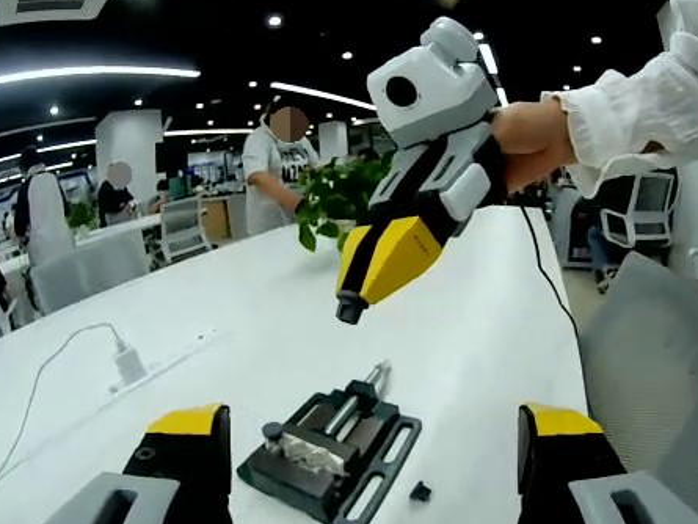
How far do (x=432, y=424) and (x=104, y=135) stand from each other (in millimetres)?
6194

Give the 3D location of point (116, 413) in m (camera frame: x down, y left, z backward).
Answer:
(0.203, 0.323, -0.336)

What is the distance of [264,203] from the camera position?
1.686m

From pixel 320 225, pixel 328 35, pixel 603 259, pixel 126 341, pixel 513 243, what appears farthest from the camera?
pixel 328 35

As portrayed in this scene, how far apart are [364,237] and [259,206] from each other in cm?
160.8

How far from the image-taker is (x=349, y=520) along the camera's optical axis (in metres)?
0.210

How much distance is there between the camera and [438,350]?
46.5 cm

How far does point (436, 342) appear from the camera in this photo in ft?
1.598

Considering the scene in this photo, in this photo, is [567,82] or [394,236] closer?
[394,236]

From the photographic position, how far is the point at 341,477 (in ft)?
0.766

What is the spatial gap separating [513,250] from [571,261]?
79.45 inches

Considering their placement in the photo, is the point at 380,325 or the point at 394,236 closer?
the point at 394,236

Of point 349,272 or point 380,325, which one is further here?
point 380,325

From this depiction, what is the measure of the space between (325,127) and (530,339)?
5862 mm

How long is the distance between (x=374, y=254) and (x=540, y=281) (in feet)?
2.155

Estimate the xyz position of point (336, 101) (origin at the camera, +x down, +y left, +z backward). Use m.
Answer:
(-2.856, 0.249, -5.397)

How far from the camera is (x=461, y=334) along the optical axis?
499mm

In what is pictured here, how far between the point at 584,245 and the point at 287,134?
248.9 centimetres

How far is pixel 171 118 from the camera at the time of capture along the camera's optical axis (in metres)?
5.243

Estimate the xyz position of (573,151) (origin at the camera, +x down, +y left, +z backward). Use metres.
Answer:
(-0.094, -0.185, -0.218)

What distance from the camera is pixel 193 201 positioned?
9.898ft

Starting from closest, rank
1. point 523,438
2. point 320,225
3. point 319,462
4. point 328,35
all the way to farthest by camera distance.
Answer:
point 523,438 < point 319,462 < point 320,225 < point 328,35

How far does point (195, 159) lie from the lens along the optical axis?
18.495 feet
